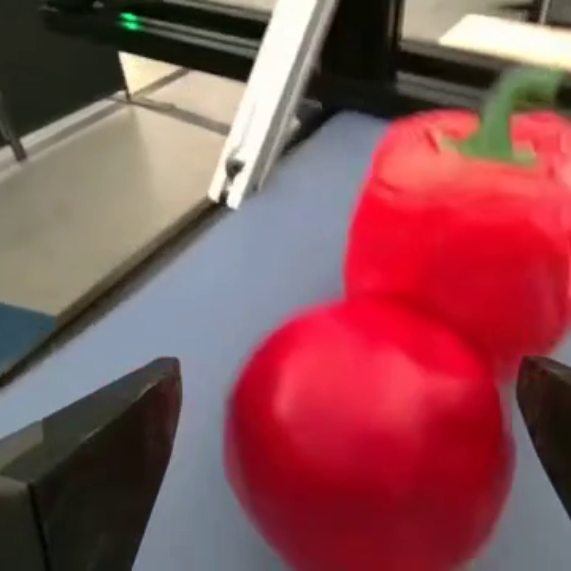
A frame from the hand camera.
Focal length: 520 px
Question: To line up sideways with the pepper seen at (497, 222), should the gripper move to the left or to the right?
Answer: right

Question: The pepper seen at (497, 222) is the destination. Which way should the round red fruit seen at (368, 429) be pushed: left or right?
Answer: right

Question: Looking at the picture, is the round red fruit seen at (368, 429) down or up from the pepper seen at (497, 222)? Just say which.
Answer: down

